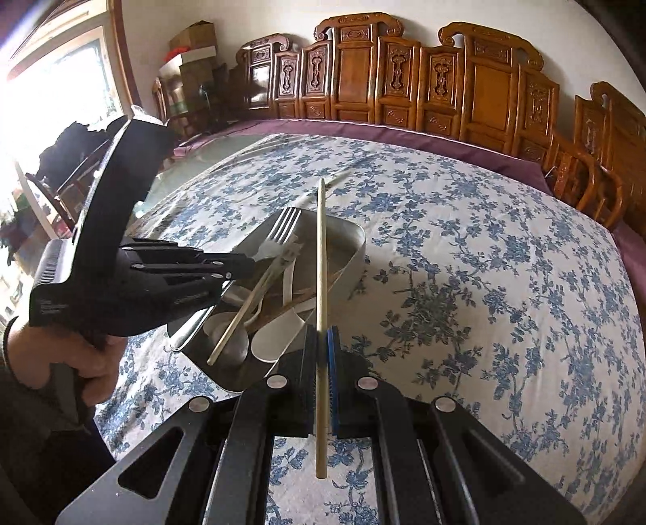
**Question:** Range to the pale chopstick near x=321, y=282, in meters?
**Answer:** ~0.139 meters.

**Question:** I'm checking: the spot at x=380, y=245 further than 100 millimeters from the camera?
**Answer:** Yes.

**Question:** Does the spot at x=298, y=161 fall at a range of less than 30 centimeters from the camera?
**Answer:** No.

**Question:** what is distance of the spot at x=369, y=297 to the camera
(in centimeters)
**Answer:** ~26.7 centimeters.

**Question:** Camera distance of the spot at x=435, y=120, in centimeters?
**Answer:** ~93.5 centimeters.

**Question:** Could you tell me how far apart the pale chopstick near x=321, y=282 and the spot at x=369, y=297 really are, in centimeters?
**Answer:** ~14.0 centimeters.

